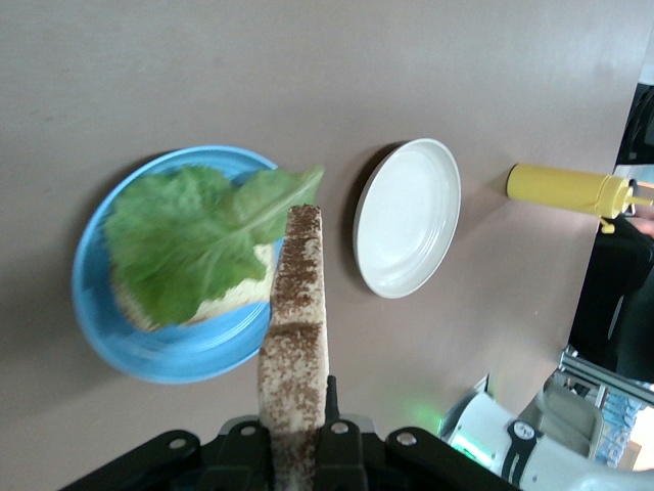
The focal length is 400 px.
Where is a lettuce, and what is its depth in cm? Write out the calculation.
Pixel: (182, 230)
Opposite edges: (212, 298), (213, 169)
Apparent size = sqrt((213 - 212)^2 + (298 - 169)^2) = 129 px
Actual size ≈ 10.3 cm
Depth = focal length * actual size / apparent size = 400 * 10.3 / 129 = 31.9 cm
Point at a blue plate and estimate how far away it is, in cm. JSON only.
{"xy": [171, 355], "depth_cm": 33.4}
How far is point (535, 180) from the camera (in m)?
0.65
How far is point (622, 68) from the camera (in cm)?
94.2
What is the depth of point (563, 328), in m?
1.25
